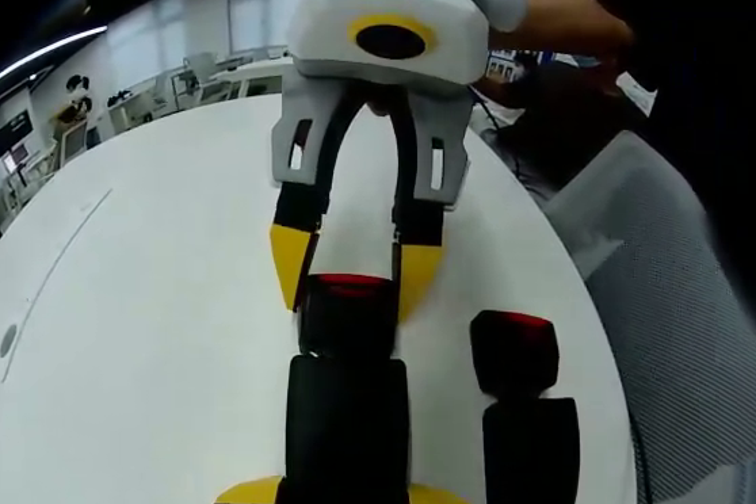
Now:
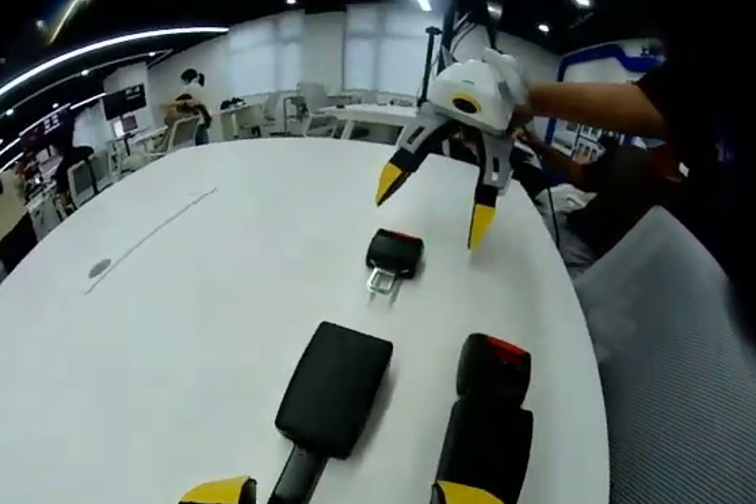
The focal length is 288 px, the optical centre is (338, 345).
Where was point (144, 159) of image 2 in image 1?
[40, 184]
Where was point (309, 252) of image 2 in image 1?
[237, 242]
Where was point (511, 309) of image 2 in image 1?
[498, 258]
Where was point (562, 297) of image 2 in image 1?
[539, 230]
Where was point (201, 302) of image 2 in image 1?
[122, 356]
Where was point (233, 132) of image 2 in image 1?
[125, 125]
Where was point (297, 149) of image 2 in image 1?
[188, 123]
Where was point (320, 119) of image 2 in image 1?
[212, 87]
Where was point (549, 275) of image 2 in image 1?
[518, 207]
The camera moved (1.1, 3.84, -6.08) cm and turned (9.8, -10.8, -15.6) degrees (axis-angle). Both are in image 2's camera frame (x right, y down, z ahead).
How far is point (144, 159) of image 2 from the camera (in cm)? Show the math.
In image 1: (40, 184)
Lens distortion: too large to triangulate
Depth by eye ≈ 198.8 cm
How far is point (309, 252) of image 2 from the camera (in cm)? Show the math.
In image 1: (237, 242)
Lens distortion: too large to triangulate
Depth by eye ≈ 27.9 cm
